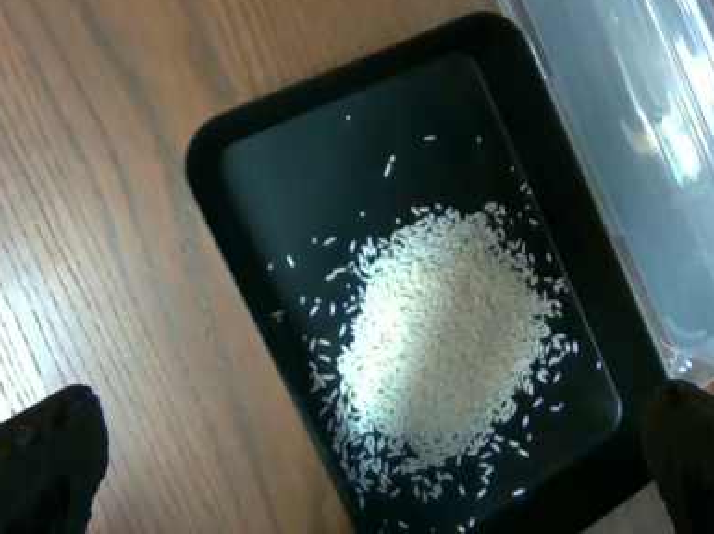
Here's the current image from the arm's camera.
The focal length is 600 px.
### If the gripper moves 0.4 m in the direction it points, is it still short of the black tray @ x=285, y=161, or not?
nope

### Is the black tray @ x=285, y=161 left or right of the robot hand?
left

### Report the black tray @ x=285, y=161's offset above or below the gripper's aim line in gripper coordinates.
0.046 m down

